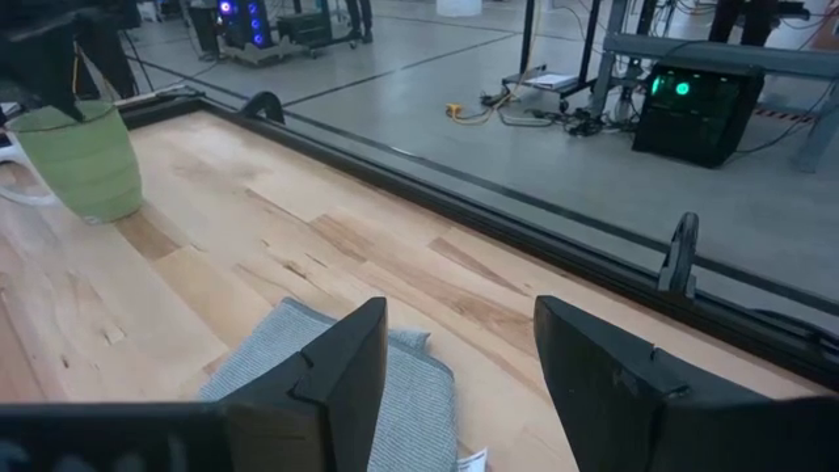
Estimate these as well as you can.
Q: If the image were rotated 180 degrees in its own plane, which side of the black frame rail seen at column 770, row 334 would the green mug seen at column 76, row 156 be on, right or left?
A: right
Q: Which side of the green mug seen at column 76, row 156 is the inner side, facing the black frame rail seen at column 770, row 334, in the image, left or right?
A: right
